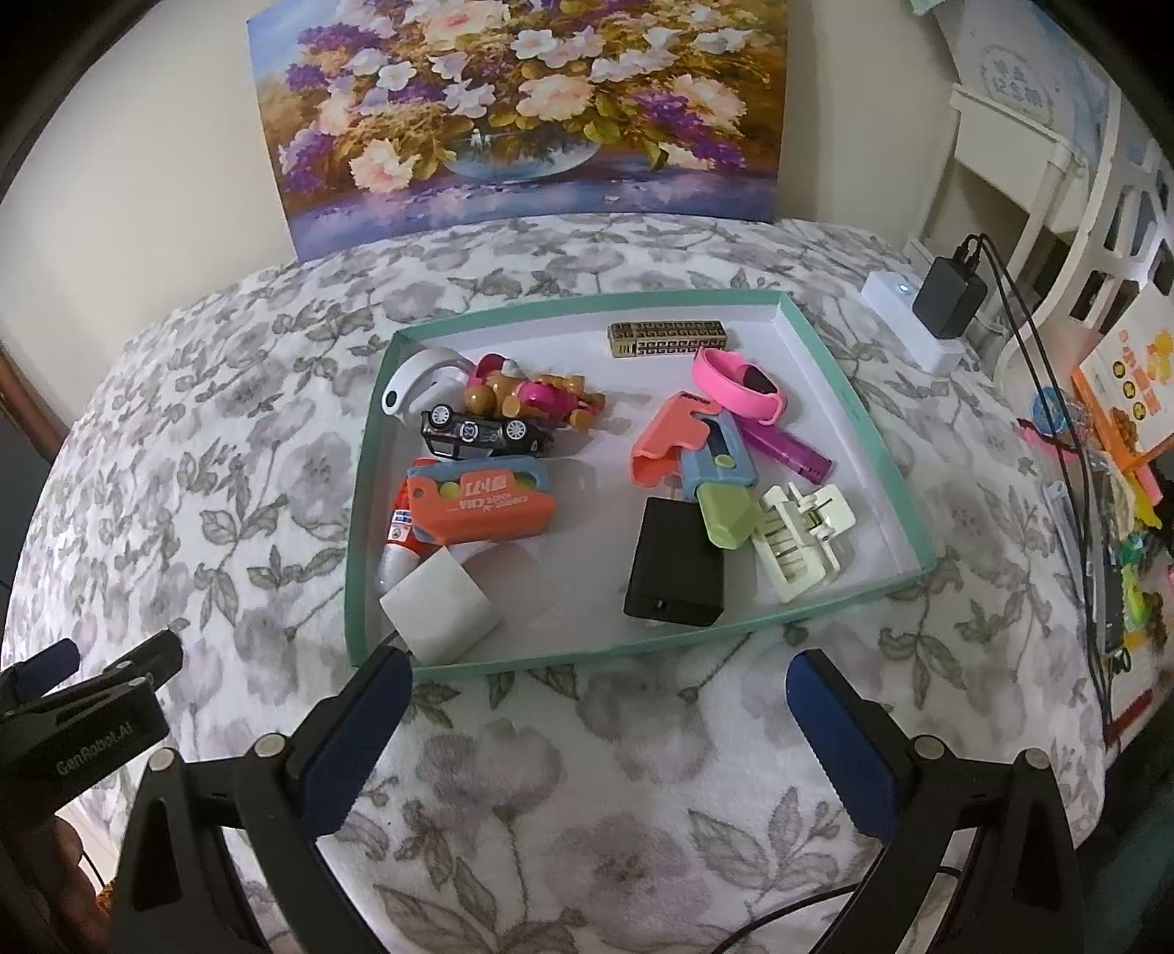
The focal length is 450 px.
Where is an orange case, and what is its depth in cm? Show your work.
Pixel: (481, 503)
Edges: (402, 504), (554, 499)
Size in the image = √((554 − 402)² + (504 − 499)²) = 152 px
Real size ≈ 7.2 cm
Distance from the camera = focal length × real size / size in the image = 450 × 7.2 / 152 = 21.3 cm
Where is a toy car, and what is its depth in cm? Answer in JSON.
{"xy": [485, 434], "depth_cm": 22.4}
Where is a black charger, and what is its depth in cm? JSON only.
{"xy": [947, 298], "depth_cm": 24.7}
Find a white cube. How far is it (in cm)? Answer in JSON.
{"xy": [441, 606], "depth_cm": 18.5}
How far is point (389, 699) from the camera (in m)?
0.09
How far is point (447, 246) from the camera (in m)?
0.39
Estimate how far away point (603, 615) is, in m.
0.21
